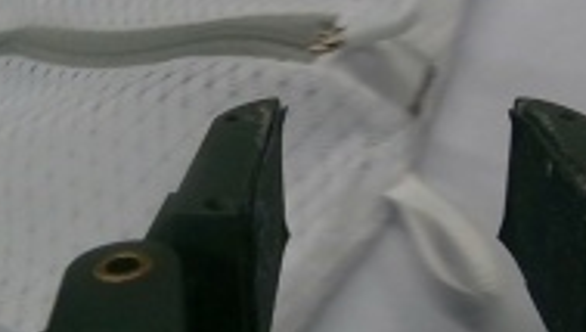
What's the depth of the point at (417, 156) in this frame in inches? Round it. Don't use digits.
seven inches

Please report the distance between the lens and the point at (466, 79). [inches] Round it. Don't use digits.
seven inches

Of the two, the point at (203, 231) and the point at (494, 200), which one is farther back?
the point at (494, 200)

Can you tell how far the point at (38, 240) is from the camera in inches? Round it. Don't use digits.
eight inches

